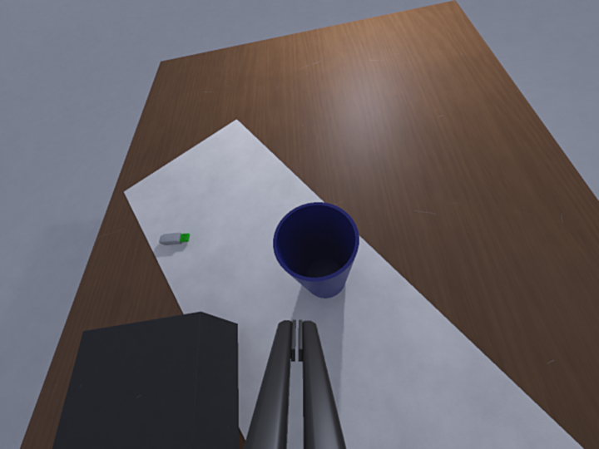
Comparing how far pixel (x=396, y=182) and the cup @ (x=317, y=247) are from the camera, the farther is pixel (x=396, y=182).
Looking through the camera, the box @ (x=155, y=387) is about 201 millimetres away.
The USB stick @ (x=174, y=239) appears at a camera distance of 359 millimetres.
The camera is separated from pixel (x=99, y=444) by 189 millimetres.
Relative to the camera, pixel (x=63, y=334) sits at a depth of 331 millimetres.
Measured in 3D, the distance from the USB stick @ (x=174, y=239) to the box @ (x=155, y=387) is 201 millimetres.
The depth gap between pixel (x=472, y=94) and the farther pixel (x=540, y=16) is 1016 millimetres.
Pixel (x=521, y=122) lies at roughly 370 millimetres from the camera.
